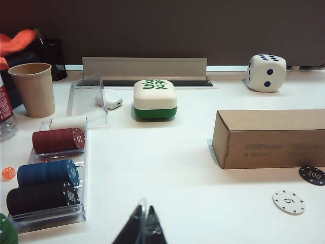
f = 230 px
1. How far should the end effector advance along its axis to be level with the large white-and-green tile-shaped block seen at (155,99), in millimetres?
Roughly 337 mm
